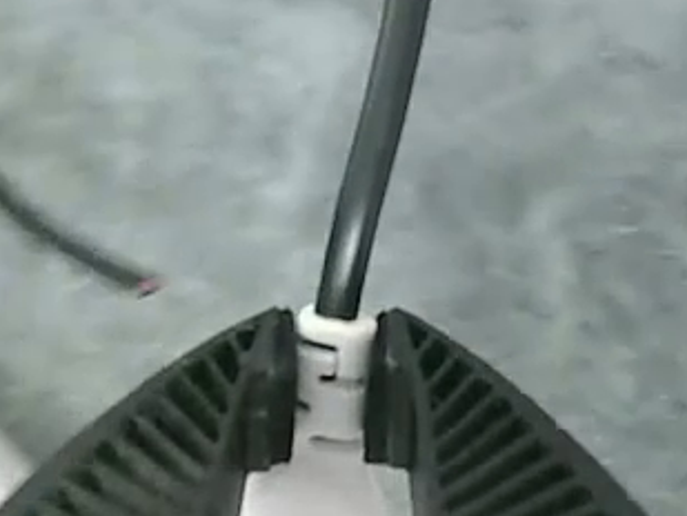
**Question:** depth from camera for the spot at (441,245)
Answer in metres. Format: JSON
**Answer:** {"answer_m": 0.197}

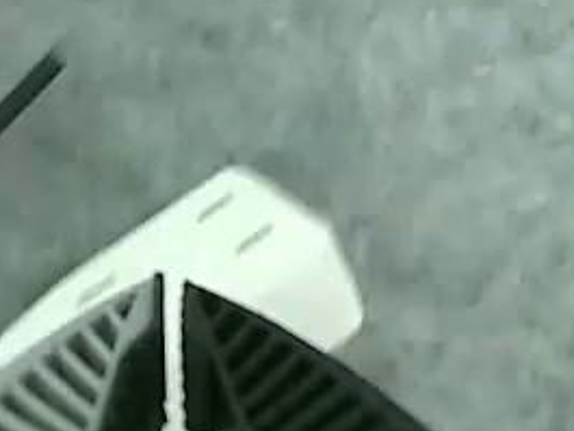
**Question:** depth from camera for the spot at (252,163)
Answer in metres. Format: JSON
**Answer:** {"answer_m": 0.173}

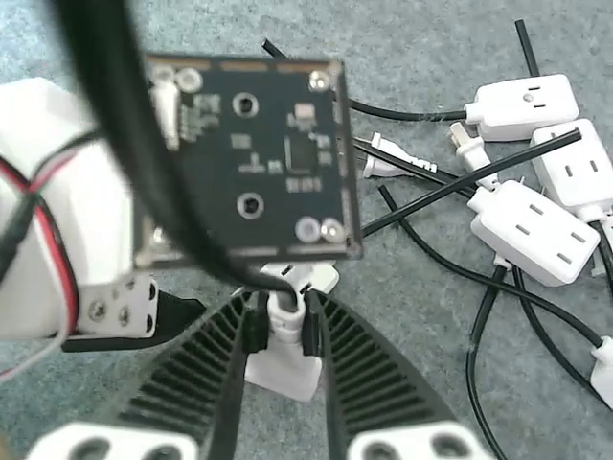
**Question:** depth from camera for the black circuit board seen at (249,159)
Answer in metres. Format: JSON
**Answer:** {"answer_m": 0.076}

